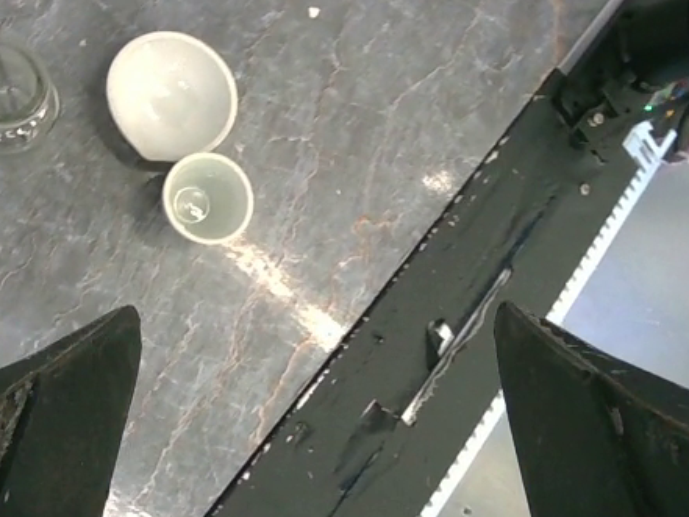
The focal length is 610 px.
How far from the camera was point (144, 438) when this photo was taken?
317 millimetres

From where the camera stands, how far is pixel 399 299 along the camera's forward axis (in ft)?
1.284

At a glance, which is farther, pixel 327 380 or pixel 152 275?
pixel 327 380

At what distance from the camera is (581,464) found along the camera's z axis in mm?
101

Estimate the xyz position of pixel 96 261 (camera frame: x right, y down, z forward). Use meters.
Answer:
(-0.126, 0.002, 0.306)

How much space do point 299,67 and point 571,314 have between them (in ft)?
0.884

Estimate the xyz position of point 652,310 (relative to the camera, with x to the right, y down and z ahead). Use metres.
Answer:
(0.250, 0.042, 0.505)

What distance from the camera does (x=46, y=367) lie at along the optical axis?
4.00 inches

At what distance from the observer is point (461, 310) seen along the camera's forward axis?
413 millimetres

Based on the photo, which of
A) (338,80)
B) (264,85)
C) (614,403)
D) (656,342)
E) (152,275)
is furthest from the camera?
(656,342)

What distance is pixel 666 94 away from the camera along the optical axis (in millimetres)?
513

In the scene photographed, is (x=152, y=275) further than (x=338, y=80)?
No

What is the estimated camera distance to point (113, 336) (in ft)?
0.421

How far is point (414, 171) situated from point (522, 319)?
10.88 inches

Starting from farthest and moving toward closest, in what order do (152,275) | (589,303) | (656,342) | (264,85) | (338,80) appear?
(656,342), (589,303), (338,80), (264,85), (152,275)

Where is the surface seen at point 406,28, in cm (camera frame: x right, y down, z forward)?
(4.1, -15.0, 39.7)

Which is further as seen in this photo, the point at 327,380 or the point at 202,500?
the point at 327,380

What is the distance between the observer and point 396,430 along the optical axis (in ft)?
1.271

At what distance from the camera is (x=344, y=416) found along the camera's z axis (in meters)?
0.372

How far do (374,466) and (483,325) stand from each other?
0.391 ft

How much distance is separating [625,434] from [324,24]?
33.2cm

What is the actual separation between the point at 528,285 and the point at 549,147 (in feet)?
0.340

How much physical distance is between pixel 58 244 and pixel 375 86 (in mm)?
210
